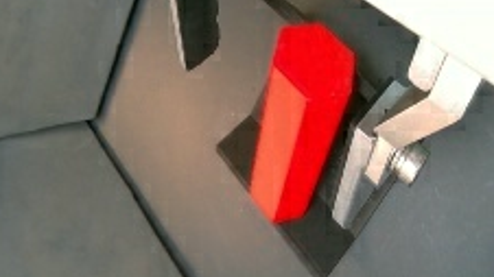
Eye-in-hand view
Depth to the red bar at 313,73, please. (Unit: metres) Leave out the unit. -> 0.184
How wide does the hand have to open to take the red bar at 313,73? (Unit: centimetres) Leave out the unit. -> 4.2
